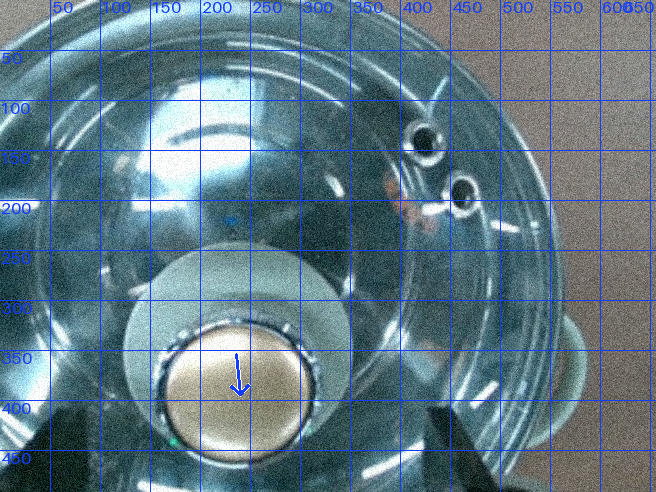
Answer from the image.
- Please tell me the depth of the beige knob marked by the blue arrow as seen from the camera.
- 0.15m
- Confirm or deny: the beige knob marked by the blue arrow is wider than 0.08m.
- No
